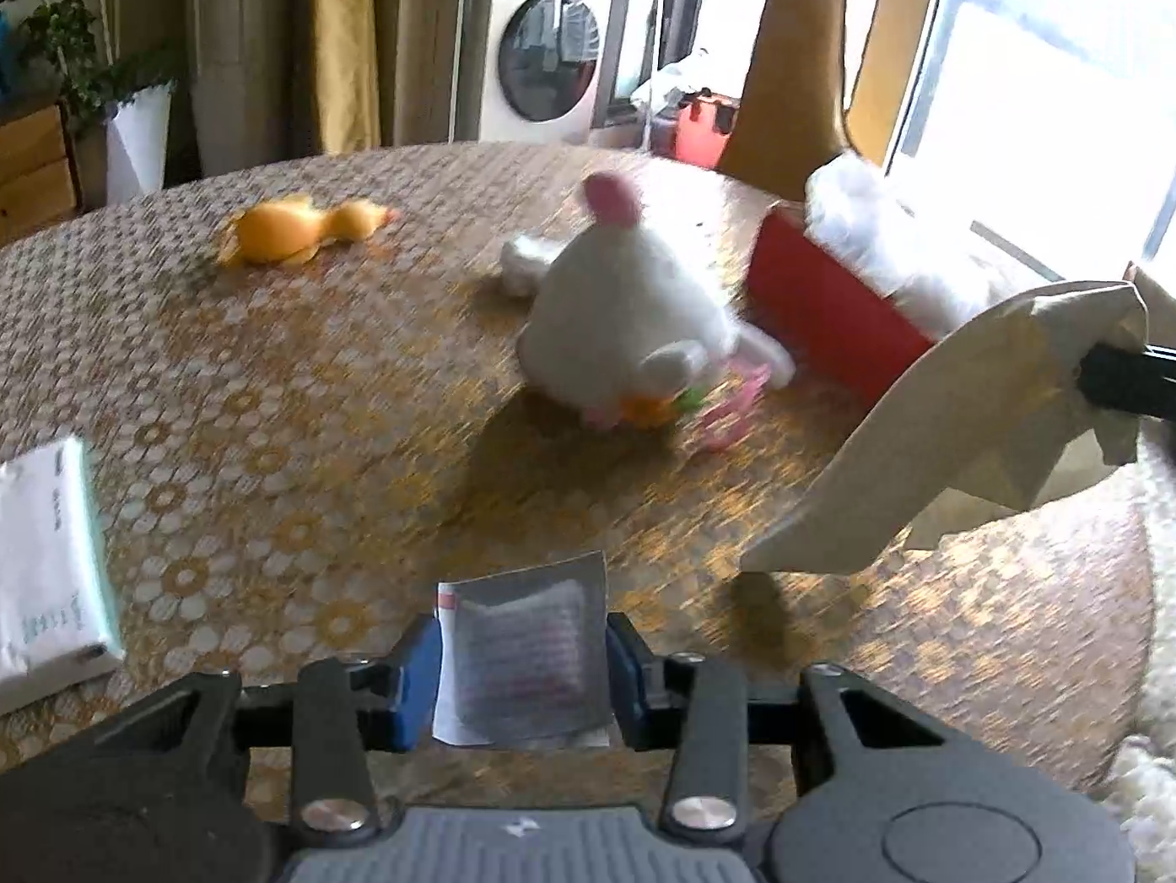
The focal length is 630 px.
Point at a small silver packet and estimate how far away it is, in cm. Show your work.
Pixel: (522, 651)
Endpoints: (515, 571), (523, 749)
Apparent size = √((523 - 515)² + (749 - 571)²) = 178 px
Actual size ≈ 4.2 cm
Distance from the camera = focal length × actual size / apparent size = 630 × 4.2 / 178 = 14.9 cm
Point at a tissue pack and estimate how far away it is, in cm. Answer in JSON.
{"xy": [20, 575], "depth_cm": 17.4}
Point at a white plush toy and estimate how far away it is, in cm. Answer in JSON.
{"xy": [628, 330], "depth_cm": 24.4}
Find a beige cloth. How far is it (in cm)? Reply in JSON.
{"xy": [973, 423], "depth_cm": 15.2}
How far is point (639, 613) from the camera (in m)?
0.223
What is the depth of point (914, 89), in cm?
79.9
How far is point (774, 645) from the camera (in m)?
0.217
